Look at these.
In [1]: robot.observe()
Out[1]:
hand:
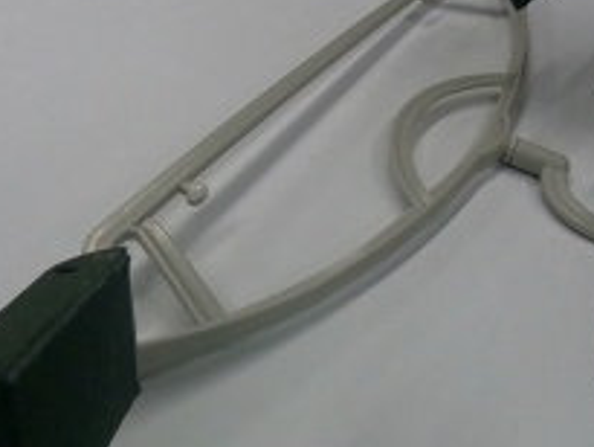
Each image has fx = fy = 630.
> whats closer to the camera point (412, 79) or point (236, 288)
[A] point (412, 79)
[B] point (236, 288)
B
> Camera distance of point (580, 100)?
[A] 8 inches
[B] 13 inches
B
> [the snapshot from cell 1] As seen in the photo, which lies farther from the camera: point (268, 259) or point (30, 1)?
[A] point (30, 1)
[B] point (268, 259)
A
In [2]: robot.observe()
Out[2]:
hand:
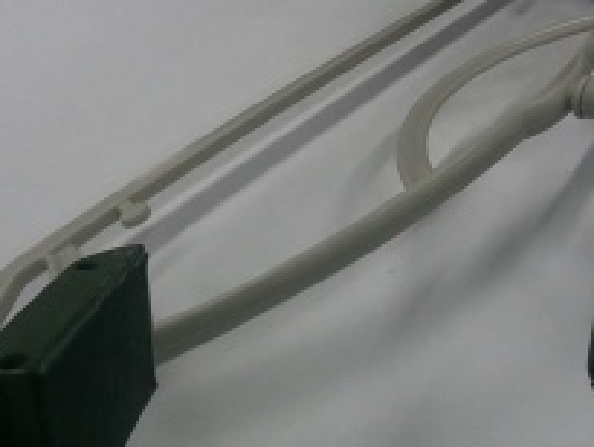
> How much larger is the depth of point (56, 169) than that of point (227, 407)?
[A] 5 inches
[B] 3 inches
B
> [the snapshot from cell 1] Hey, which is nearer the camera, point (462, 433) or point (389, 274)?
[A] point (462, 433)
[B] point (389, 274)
A
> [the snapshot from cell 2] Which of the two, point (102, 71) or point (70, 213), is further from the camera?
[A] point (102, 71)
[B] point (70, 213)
A
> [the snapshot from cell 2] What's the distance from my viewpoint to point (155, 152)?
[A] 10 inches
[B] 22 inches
A
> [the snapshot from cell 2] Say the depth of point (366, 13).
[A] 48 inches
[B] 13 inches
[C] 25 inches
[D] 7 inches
B
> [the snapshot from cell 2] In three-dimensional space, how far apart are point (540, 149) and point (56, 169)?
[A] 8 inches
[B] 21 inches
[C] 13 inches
A
